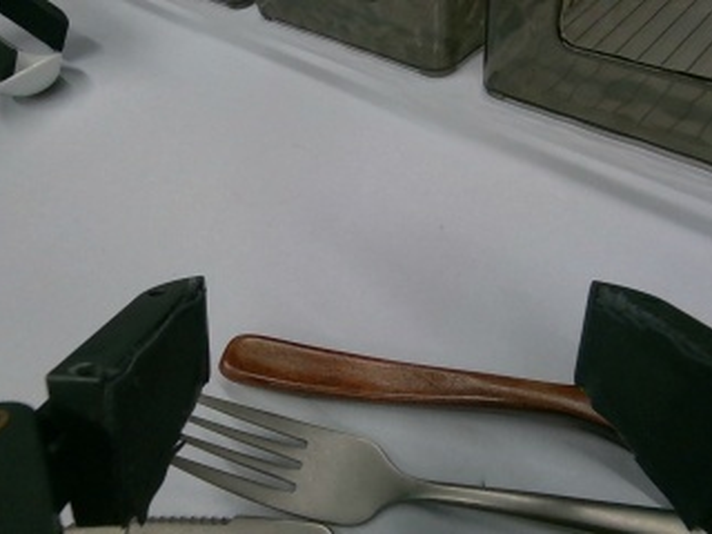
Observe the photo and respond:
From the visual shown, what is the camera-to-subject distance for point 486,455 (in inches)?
5.00

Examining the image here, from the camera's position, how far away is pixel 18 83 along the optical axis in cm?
27.8

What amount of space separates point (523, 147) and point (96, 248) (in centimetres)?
18.2

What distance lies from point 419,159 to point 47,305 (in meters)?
0.160

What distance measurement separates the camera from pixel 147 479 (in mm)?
69

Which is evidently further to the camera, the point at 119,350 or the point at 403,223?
the point at 403,223

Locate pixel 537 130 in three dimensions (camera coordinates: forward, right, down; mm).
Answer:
(202, 75, -57)

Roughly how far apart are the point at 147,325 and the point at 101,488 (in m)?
0.023

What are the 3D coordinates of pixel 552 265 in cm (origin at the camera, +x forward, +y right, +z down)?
(16.0, 6.4, 0.0)

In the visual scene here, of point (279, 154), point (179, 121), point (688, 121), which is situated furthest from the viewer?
point (179, 121)

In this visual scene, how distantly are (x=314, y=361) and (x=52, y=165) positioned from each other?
0.194 m

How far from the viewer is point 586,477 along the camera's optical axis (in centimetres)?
12.1

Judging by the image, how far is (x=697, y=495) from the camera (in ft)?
0.225

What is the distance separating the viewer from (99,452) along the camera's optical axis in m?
0.060

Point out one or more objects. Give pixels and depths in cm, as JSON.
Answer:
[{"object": "metal fork", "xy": [319, 472], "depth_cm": 12.9}]

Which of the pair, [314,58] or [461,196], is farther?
[314,58]

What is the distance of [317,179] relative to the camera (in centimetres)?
20.5

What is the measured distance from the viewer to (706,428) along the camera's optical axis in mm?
67
